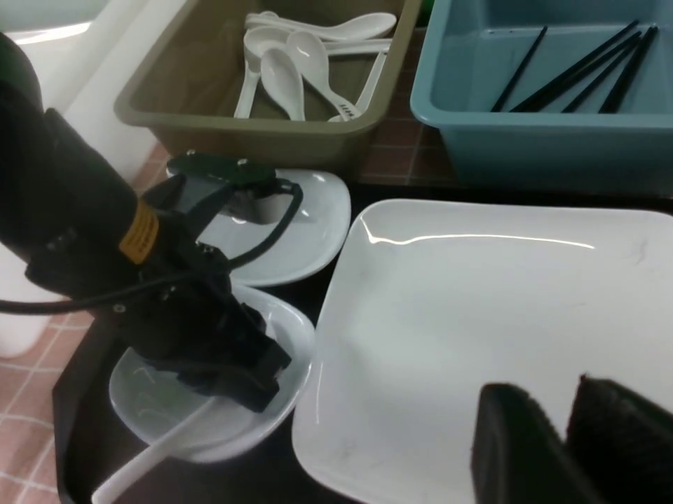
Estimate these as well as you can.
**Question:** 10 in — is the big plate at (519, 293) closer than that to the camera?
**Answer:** No

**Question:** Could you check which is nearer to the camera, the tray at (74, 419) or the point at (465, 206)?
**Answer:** The tray at (74, 419)

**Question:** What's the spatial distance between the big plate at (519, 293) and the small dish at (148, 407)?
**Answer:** 10.5 in

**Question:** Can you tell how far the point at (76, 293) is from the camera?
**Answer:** 11.6 in

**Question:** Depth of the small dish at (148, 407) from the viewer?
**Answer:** 16.2 in

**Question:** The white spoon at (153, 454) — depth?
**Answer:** 14.9 in

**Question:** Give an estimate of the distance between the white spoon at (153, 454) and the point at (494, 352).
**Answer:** 9.0 in

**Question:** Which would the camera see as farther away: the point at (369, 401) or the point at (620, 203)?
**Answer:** The point at (620, 203)

